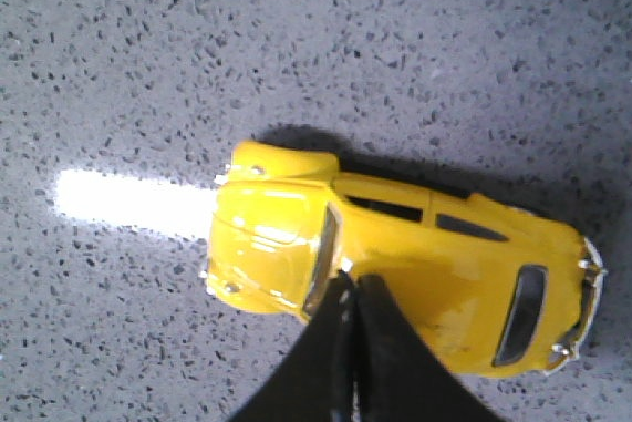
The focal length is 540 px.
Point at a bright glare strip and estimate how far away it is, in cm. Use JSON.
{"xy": [163, 207], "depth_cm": 16.9}
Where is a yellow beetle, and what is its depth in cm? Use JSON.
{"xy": [495, 282], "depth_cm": 12.7}
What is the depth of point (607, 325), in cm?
15.9
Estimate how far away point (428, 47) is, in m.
0.156
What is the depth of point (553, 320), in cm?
13.2
